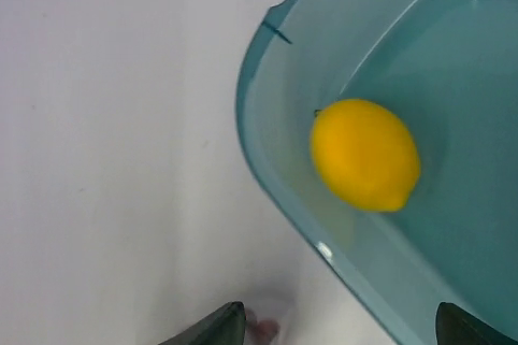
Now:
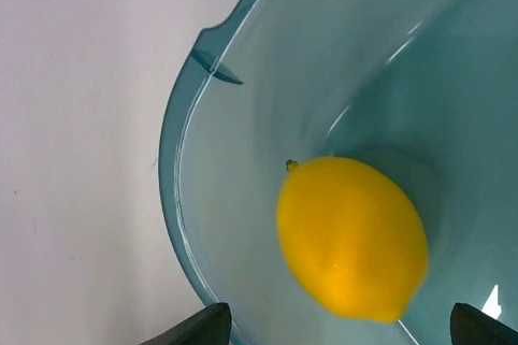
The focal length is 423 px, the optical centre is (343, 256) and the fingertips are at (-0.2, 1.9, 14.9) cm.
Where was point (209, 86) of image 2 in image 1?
[273, 42]
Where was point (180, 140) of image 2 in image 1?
[254, 77]
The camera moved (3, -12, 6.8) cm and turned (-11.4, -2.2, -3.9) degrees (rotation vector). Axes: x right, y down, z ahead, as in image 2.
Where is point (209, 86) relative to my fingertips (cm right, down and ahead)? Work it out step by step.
Same point in image 1: (273, 42)
Lens distortion: small
With the camera's turn undone = (273, 42) rotated by (11.4, 2.2, 3.9) degrees = (301, -80)
Disparity in y = -80 - 86 = -166 px
Pixels from centre = -80 - 256 = -336 px
Depth = (focal length * move down - pixels from centre * move ahead) / disparity = (423 * (-12) - (-336) * 6.8) / (-166) = (-5076 - (-2284.8)) / (-166) = -2791.2 / (-166) = 16.8 cm
Right of the camera = (x - centre x) * depth / focal length = (209 - 343) * 16.8 / 423 = -5.3 cm
Down from the camera = (y - centre y) * depth / focal length = (86 - 256) * 16.8 / 423 = -6.8 cm
From the fingertips = (right, down, depth) - fingertips = (-5.3, -6.8, 16.8) - (-0.2, 1.9, 14.9) = (-5.1, -8.7, 1.9) cm
Between the fingers? no
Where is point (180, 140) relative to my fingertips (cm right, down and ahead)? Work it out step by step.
Same point in image 1: (254, 77)
Lens distortion: small
With the camera's turn undone = (254, 77) rotated by (11.4, 2.2, 3.9) degrees = (278, -37)
Disparity in y = -37 - 140 = -177 px
Pixels from centre = -37 - 256 = -293 px
Depth = (focal length * move down - pixels from centre * move ahead) / disparity = (423 * (-12) - (-293) * 6.8) / (-177) = (-5076 - (-1992.4)) / (-177) = -3083.6 / (-177) = 17.4 cm
Right of the camera = (x - centre x) * depth / focal length = (180 - 343) * 17.4 / 423 = -6.7 cm
Down from the camera = (y - centre y) * depth / focal length = (140 - 256) * 17.4 / 423 = -4.8 cm
From the fingertips = (right, down, depth) - fingertips = (-6.7, -4.8, 17.4) - (-0.2, 1.9, 14.9) = (-6.5, -6.7, 2.5) cm
Between the fingers? no
